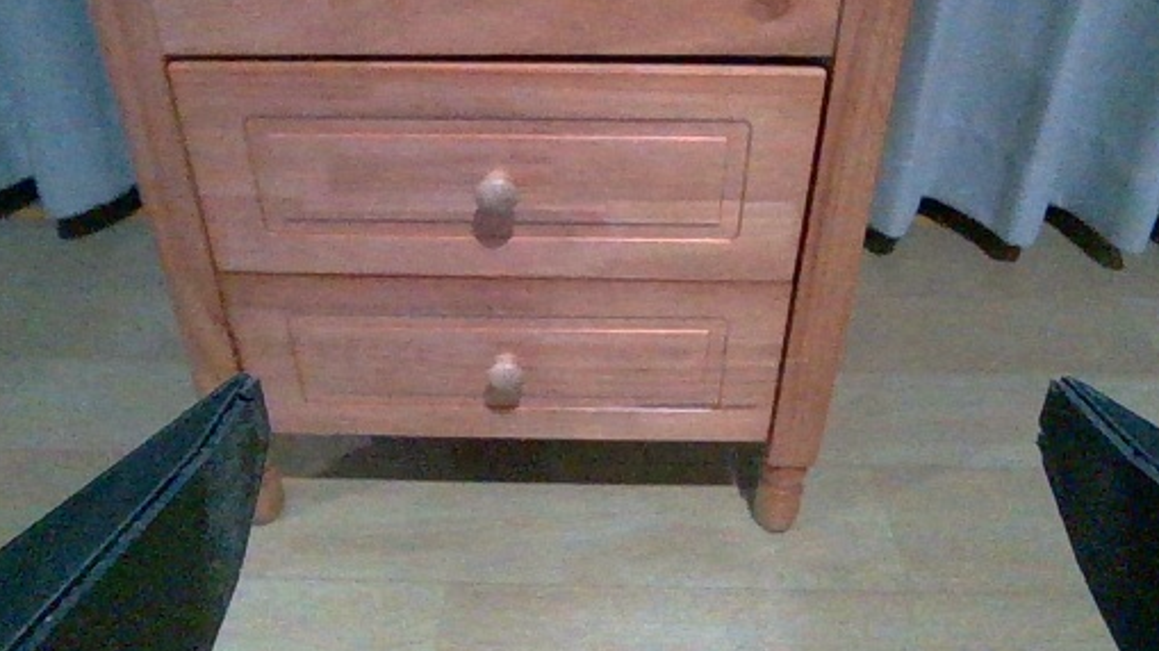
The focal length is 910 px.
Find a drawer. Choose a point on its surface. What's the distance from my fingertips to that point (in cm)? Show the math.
Where the fingertips would meet: at (645, 414), depth ≈ 10.0 cm
Drawer: at (622, 171), depth ≈ 55.6 cm
Forward = object depth - fingertip depth = 55.6 - 10.0 = 45.6 cm
Right of the fingertips ≈ 2.2 cm
Down from the fingertips ≈ -4.7 cm
Distance = √(forward² + right² + down²) = √(45.6² + 2.2² + (-4.7)²) = 45.9 cm
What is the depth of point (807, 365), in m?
0.631
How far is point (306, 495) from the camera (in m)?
0.774
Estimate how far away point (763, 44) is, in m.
0.514
